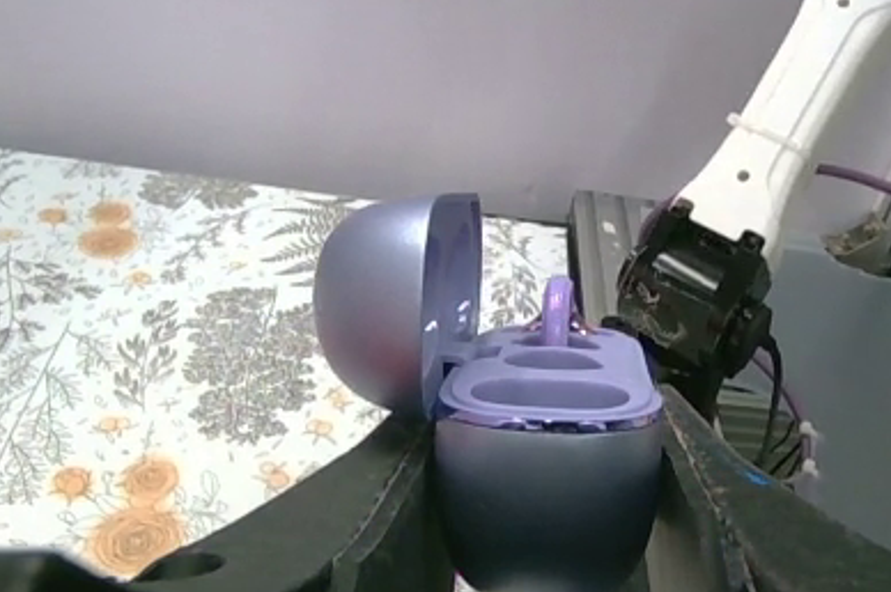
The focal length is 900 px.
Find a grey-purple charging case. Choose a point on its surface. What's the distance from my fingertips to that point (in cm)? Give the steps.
Where the fingertips would meet: pixel (552, 399), depth ≈ 14.9 cm
Grey-purple charging case: pixel (545, 407), depth ≈ 10.8 cm
Forward = object depth - fingertip depth = 10.8 - 14.9 = -4.1 cm
Right of the fingertips ≈ 0.0 cm
Down from the fingertips ≈ -0.4 cm
Straight-line distance = √(forward² + right² + down²) = √((-4.1)² + 0.0² + (-0.4)²) = 4.1 cm
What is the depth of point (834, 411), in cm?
65.4
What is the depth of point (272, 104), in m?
0.762
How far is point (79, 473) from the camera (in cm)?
48.5
